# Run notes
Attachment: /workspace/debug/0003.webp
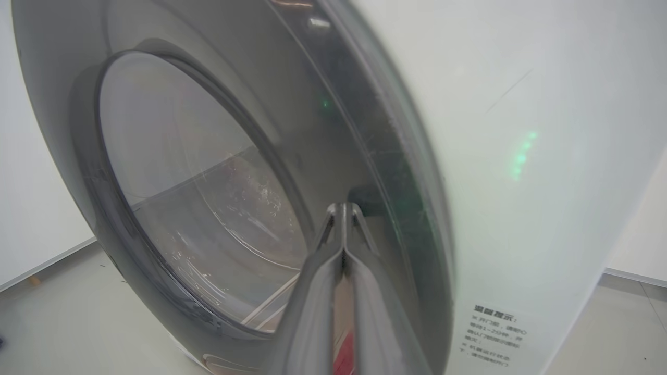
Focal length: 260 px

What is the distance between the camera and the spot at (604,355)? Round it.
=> 50 cm.
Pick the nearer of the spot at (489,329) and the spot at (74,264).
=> The spot at (489,329).
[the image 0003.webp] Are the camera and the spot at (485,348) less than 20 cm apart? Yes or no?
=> Yes.
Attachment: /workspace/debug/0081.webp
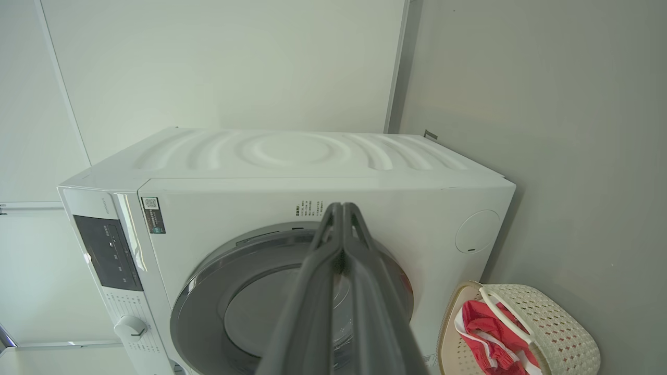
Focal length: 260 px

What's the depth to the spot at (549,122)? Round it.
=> 48 cm.
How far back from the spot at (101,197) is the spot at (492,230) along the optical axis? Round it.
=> 10 cm.
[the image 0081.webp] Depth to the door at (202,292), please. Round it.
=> 43 cm.
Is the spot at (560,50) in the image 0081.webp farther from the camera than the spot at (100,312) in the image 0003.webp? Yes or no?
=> No.
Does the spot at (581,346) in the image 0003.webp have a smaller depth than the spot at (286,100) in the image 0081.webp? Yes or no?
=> Yes.
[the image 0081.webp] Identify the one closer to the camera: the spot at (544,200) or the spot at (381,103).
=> The spot at (544,200).
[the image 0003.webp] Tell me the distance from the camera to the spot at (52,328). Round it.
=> 65 cm.
